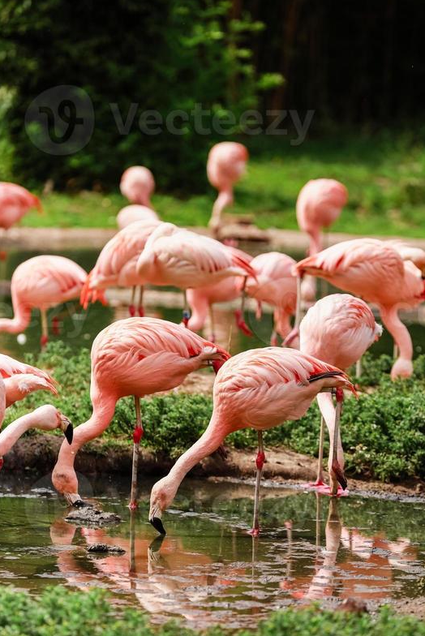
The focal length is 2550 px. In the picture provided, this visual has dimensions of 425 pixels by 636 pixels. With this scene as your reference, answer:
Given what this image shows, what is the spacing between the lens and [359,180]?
38131 mm

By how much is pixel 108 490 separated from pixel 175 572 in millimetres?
2687

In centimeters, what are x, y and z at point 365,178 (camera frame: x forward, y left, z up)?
(3844, -231, 210)

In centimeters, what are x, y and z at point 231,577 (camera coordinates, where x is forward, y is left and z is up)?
(1006, -8, -103)

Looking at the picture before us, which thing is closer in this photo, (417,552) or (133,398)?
(417,552)

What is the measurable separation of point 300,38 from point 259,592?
38.6m

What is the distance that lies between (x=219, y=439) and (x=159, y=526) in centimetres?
64

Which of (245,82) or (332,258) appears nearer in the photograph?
(332,258)

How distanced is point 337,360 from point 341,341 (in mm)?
305

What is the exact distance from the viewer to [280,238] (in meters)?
30.5

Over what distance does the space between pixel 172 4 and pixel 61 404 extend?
74.7 ft

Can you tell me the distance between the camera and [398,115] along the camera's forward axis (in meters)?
49.9

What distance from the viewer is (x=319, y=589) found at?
32.1ft

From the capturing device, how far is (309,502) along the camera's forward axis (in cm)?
1262

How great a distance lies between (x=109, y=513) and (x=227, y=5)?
25576mm

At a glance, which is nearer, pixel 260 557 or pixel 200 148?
pixel 260 557

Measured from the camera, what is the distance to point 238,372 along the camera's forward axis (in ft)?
36.6

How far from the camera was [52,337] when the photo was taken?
64.0ft

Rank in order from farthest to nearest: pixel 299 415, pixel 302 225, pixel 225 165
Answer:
pixel 225 165 → pixel 302 225 → pixel 299 415

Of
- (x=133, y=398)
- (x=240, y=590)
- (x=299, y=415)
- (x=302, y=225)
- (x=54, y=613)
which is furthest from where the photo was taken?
(x=302, y=225)

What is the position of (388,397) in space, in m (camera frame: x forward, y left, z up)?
(14.34, -0.99, -0.44)

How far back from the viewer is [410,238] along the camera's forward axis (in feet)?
100

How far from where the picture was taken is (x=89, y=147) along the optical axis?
3660 centimetres
